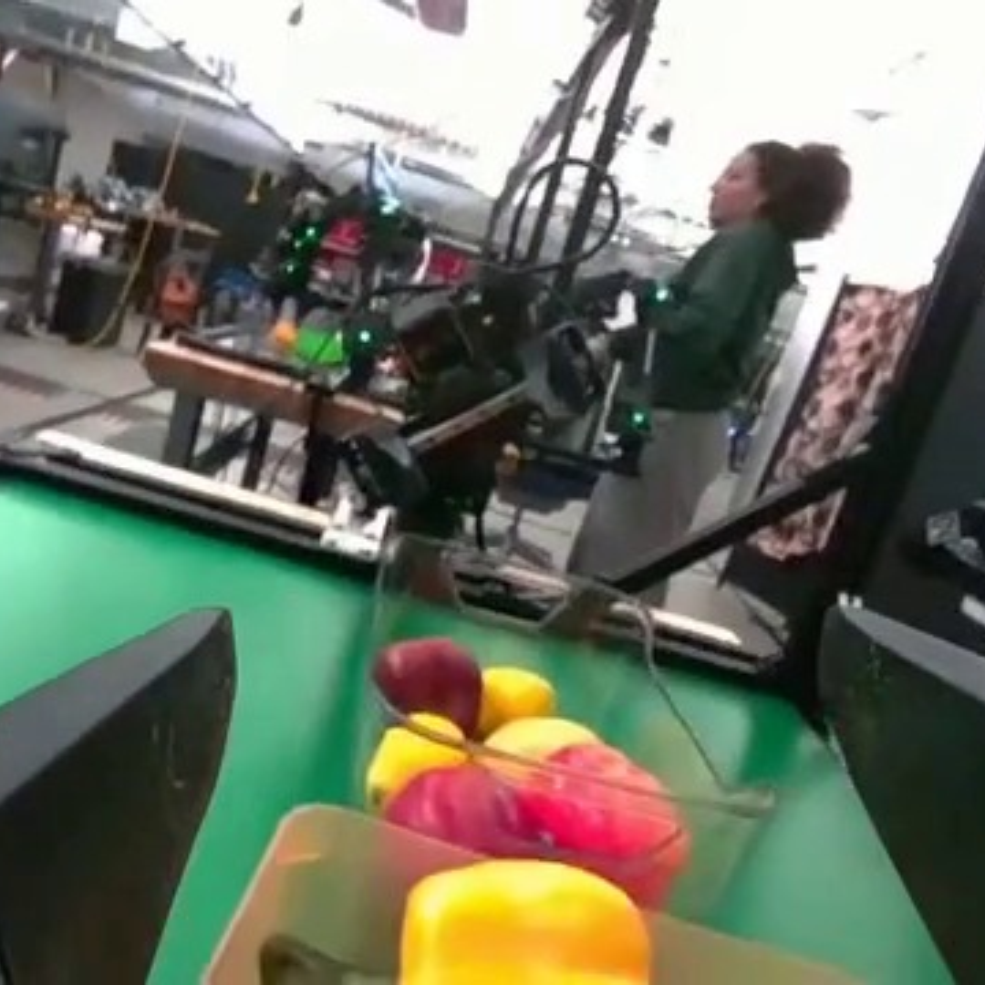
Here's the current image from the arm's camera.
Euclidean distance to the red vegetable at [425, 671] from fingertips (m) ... 0.381
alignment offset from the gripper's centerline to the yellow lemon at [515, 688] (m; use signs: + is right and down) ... 0.023, 0.230
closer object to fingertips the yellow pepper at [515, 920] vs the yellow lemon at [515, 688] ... yellow pepper
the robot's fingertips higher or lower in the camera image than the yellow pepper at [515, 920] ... higher
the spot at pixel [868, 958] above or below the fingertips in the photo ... below
